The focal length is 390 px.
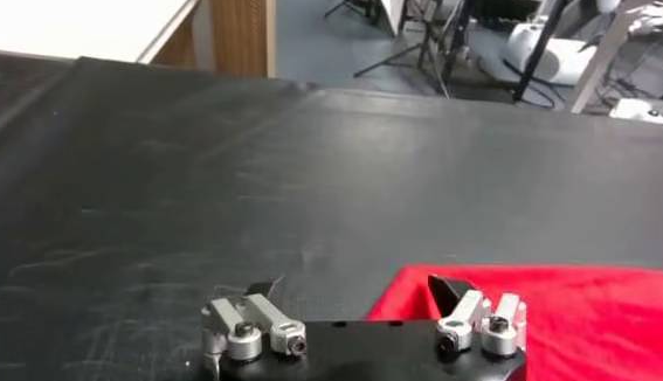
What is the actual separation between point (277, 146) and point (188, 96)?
10.9cm

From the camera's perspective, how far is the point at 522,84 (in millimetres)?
2225

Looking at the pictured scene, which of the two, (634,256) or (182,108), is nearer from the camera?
(634,256)

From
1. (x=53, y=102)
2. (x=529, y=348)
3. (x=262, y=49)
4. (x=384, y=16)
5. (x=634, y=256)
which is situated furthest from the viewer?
(x=384, y=16)

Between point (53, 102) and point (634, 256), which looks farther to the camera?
point (53, 102)

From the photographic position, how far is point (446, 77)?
2.148 metres

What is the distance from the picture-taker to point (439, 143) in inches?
13.89

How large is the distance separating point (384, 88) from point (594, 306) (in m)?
2.106

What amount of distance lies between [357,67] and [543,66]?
122.0 centimetres

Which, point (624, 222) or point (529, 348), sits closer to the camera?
point (529, 348)

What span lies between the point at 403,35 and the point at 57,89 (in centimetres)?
291.7

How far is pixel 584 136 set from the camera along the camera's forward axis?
15.58 inches

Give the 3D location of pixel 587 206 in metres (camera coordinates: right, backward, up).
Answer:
(0.214, -0.310, -0.013)

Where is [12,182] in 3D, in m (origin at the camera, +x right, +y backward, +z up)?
(-0.208, -0.256, 0.005)

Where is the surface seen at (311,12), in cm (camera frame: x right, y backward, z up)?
(-15.7, -308.3, 142.4)

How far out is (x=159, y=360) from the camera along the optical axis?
0.600 feet

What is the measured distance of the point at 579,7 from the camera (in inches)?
94.79

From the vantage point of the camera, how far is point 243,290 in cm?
21.7

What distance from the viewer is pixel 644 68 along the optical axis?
2.855m

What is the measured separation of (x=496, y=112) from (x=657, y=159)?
168 mm

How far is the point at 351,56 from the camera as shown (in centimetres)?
251.7

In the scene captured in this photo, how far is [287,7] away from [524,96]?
1.950 m

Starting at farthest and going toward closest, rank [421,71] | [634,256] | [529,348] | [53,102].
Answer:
1. [421,71]
2. [53,102]
3. [634,256]
4. [529,348]
